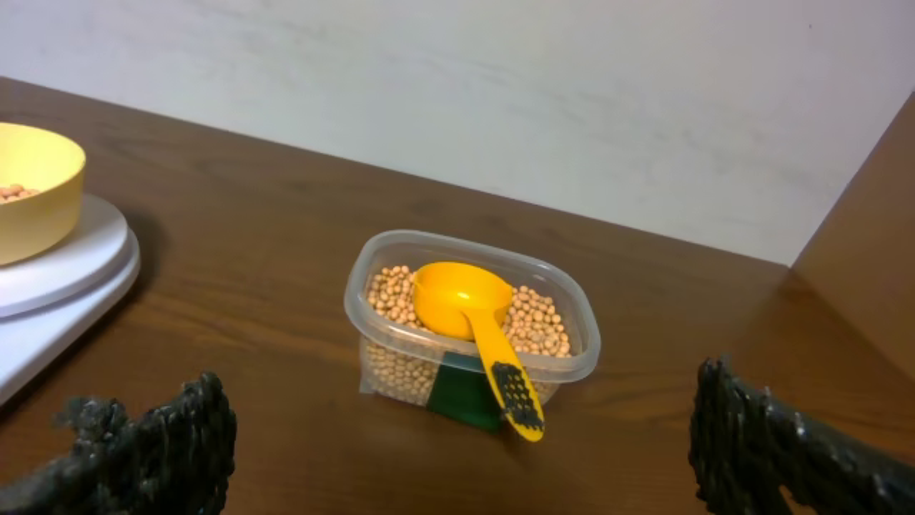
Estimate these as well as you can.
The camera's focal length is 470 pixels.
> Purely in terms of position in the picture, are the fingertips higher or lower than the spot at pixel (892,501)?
Higher.
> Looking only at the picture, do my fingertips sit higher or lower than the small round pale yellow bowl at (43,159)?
Lower.
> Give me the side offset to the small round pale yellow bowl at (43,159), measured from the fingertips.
Left by 0.271 m.
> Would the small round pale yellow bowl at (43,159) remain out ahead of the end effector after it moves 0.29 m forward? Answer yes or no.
No.
